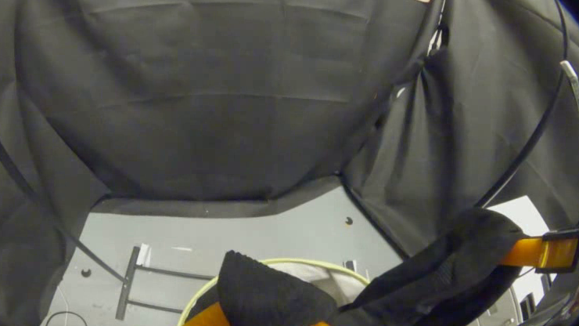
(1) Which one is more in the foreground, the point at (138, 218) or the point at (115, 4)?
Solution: point at (115, 4)
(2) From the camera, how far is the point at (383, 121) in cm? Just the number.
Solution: 113.4
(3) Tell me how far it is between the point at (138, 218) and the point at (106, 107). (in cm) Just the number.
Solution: 52.3
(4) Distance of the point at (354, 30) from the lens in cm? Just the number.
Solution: 67.9
